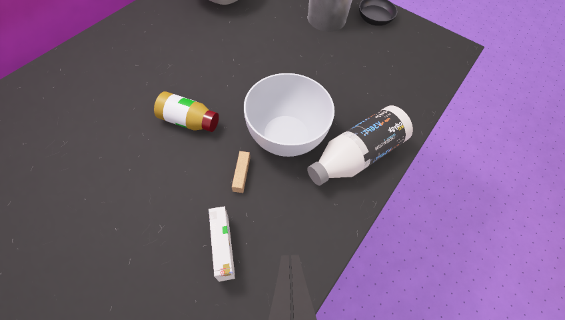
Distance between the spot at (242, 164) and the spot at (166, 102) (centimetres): 14.5
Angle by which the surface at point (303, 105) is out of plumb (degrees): 31
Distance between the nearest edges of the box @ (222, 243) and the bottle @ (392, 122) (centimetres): 12.3
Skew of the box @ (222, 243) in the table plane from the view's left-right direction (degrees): 79
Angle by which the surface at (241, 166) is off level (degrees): 0
